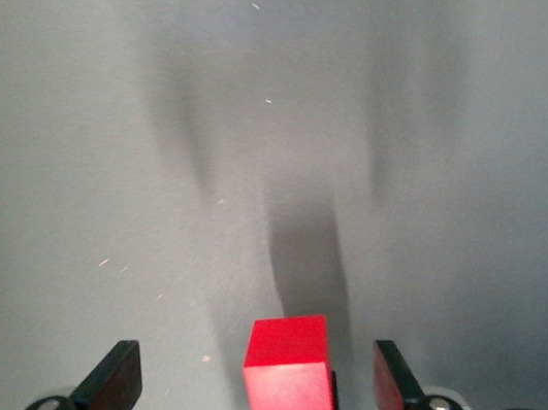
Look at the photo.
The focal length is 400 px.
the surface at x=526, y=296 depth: 239 mm.
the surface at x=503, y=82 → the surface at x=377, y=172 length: 78 mm.
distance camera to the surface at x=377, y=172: 219 mm.
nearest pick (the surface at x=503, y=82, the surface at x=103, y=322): The surface at x=503, y=82.
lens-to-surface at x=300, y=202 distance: 223 mm.
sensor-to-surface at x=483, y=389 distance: 257 mm.
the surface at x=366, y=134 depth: 213 mm.
